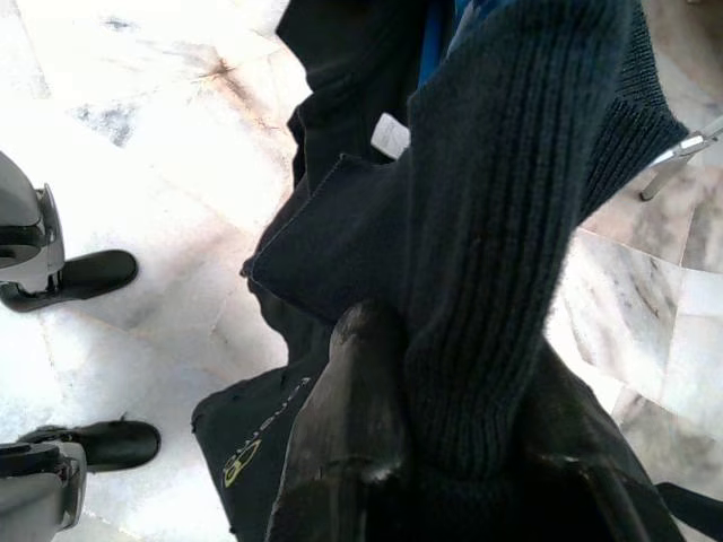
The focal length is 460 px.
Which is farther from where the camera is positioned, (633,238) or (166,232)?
(633,238)

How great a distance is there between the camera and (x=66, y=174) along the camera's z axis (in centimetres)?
71.2

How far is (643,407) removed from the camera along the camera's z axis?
0.910m

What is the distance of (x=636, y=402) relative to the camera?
0.909 m

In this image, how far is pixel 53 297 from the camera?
2.083 feet

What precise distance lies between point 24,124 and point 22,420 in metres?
0.452

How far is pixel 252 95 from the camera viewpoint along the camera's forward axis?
0.846 metres

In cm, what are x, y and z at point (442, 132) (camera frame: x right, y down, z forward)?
(1.2, -2.0, 6.9)

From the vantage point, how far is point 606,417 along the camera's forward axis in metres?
0.062

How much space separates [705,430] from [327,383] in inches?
46.02

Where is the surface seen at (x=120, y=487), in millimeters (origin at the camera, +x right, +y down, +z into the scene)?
(-333, 306, 624)

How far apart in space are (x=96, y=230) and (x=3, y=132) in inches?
8.27

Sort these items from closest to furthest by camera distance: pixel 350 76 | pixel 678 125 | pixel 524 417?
pixel 524 417
pixel 678 125
pixel 350 76

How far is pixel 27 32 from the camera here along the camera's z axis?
75.8cm

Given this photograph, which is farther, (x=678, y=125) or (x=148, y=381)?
(x=148, y=381)

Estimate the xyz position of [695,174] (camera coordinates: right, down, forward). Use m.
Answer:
(0.811, -0.223, 1.093)

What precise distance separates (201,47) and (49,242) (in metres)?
0.572

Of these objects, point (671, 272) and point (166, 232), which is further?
point (671, 272)

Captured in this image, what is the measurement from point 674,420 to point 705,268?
361 millimetres

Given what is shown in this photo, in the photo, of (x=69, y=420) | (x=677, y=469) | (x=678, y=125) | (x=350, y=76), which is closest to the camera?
(x=678, y=125)

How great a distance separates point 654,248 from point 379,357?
114.6 centimetres

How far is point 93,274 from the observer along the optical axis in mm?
656

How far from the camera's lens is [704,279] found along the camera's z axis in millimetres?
1021
